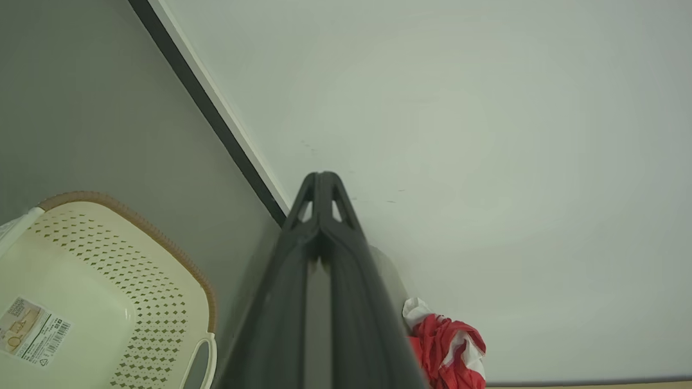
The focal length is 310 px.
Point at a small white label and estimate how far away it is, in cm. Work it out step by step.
Pixel: (29, 333)
Edge pixels: (1, 318), (58, 347)
Span in the image = √((58 - 1)² + (347 - 318)²) = 64 px
Real span ≈ 8.1 cm
Depth = focal length × real span / span in the image = 310 × 8.1 / 64 = 39.2 cm
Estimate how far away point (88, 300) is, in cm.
44.0
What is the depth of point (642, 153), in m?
0.62
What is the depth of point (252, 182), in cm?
81.9
